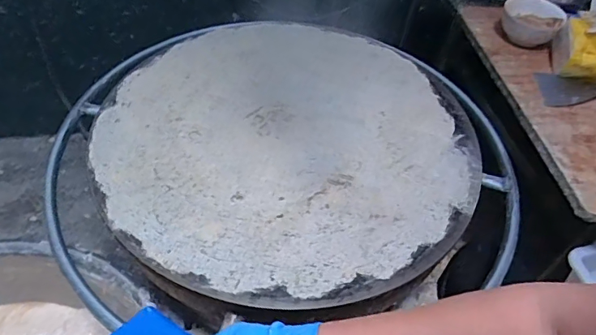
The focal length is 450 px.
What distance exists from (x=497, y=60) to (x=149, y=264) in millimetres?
741

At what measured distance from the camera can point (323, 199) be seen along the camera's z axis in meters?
0.615

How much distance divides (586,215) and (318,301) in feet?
1.397

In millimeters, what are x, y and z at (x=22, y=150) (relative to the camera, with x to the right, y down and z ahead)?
(-855, -53, 1382)

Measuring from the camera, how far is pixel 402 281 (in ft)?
1.782

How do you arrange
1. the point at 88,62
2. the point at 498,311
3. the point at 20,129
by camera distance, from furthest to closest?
the point at 20,129, the point at 88,62, the point at 498,311

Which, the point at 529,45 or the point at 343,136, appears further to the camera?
the point at 529,45

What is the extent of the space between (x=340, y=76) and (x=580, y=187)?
404 mm

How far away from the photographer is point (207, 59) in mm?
803

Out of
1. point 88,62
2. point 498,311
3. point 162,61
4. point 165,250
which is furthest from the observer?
point 88,62

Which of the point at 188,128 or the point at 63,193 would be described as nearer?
the point at 188,128

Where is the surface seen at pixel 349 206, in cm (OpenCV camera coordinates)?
(6.8, 5.2, 61.0)

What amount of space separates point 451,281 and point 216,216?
15.50 inches

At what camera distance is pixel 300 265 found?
548 millimetres

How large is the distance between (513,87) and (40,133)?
4.564ft

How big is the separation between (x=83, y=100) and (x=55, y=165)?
159mm

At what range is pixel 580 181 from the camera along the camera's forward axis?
2.254 ft

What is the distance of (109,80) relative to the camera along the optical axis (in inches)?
31.88

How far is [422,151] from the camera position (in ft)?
2.239

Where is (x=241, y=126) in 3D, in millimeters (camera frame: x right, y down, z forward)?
(-89, -65, 701)

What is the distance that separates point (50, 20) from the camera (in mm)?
1152

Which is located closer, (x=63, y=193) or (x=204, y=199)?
(x=204, y=199)

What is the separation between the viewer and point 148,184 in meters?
0.612
